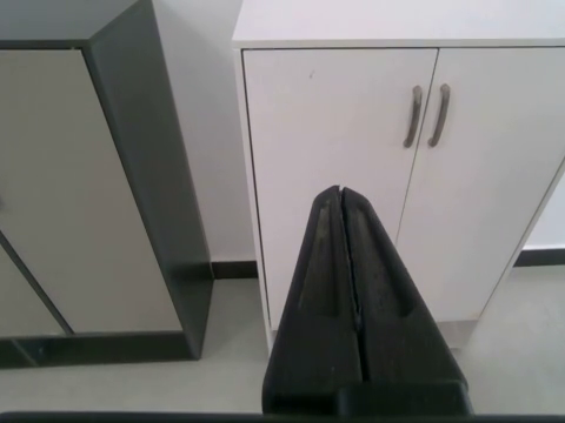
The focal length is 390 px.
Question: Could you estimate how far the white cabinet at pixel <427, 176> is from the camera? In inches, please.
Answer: 22.4 inches

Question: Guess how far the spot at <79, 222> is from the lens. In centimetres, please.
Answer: 62.0 centimetres

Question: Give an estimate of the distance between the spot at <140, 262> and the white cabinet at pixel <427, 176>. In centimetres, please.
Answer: 50.0 centimetres

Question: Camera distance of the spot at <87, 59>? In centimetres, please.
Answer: 46.0 centimetres

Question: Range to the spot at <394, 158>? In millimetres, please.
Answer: 546 millimetres

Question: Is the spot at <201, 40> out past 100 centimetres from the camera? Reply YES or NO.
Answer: NO

